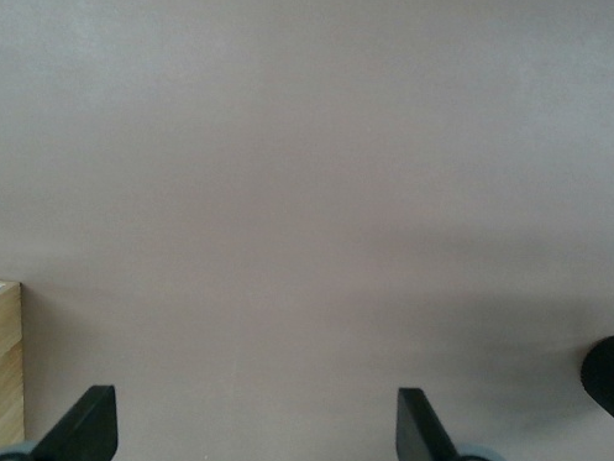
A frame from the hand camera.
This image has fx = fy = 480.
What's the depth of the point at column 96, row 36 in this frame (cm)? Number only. 49.8
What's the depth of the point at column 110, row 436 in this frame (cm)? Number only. 14.5
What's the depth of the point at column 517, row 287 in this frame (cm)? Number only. 58.5
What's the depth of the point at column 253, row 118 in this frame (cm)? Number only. 52.0
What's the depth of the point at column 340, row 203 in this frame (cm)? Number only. 54.8
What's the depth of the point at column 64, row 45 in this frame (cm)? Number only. 50.0
